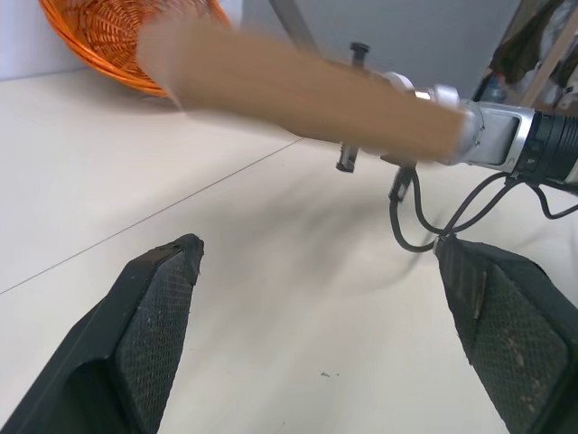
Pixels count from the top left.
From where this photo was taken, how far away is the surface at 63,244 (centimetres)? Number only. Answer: 28.4
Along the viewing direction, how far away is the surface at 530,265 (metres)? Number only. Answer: 0.073
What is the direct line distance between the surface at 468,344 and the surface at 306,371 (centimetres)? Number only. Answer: 17.0
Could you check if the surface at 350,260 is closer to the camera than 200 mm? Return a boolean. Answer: False
